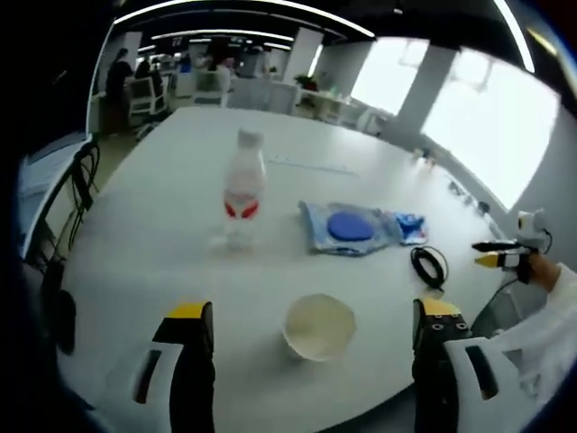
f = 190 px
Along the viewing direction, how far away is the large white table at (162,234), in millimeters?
249 millimeters.
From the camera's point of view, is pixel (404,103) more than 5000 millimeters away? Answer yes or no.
No.
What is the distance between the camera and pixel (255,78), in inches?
76.7 inches.
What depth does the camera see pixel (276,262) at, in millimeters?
288 millimeters.
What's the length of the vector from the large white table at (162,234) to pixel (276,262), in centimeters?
19.9 centimeters.
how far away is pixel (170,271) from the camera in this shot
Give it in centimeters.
21.6 centimeters.
